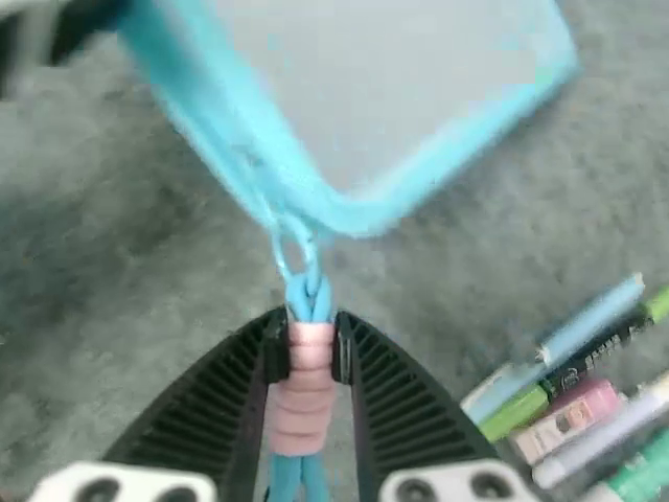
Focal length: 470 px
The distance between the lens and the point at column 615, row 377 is 264 mm.
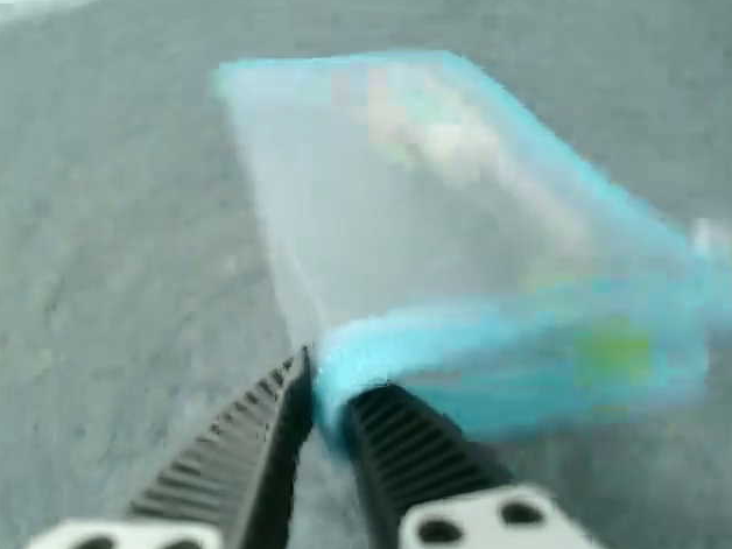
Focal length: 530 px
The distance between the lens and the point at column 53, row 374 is 212 mm.
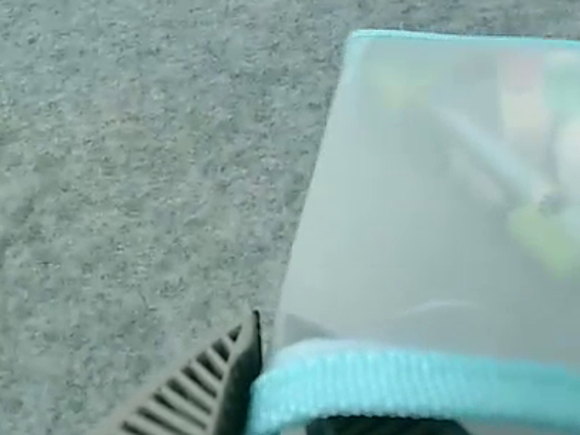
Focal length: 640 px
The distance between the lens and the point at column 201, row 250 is 233 mm.
